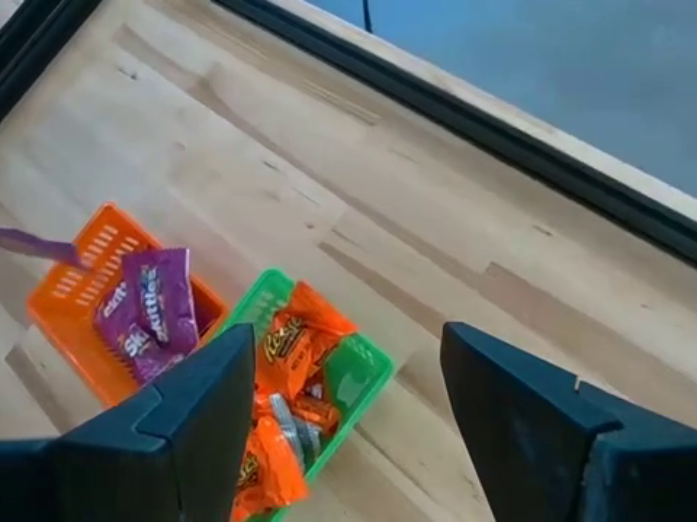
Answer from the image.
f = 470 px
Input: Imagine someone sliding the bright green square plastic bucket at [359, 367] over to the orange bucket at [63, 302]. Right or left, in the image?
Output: left
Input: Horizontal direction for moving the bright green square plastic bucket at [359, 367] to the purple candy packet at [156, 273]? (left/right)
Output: left
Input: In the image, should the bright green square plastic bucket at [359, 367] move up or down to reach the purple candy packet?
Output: up
